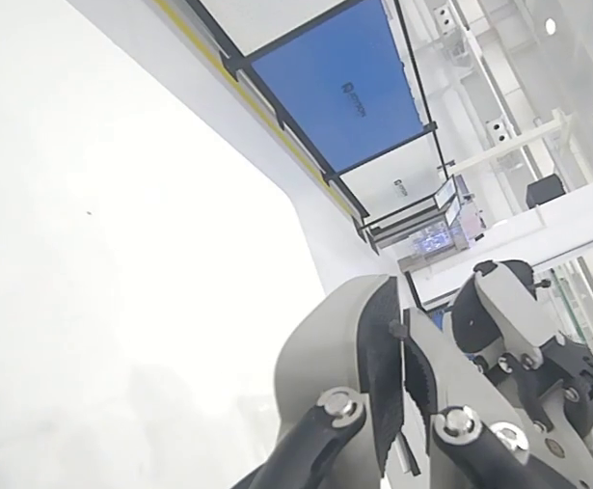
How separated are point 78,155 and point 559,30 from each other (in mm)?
5282

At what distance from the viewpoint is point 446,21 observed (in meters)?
4.62

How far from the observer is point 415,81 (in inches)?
88.88

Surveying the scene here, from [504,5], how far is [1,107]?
562.0cm

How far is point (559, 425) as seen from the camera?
0.17m

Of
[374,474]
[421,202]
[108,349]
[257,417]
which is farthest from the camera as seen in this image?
[421,202]

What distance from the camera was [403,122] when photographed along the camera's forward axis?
2441 mm

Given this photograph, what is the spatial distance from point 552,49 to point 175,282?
5.21 meters

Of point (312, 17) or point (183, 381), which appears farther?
point (312, 17)

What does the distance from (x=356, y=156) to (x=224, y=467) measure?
2423mm

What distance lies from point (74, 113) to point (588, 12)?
16.379 ft

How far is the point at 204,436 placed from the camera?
33.1cm

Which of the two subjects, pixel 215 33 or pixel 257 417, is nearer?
pixel 257 417

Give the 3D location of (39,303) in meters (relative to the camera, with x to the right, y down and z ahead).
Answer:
(-0.132, 0.035, 0.267)

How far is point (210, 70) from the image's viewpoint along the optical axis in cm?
200.4

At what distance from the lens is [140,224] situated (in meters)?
0.37

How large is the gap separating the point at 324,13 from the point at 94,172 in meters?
1.81

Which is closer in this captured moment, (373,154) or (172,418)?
(172,418)

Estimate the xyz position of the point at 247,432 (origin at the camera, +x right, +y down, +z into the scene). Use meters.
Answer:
(-0.040, 0.165, 0.375)

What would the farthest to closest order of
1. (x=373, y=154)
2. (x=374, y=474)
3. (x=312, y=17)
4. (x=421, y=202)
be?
(x=421, y=202)
(x=373, y=154)
(x=312, y=17)
(x=374, y=474)

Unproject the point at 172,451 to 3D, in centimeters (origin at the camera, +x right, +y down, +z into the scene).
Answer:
(-7.9, 14.0, 29.8)

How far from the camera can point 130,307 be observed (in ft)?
1.07

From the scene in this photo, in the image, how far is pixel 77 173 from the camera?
0.34m
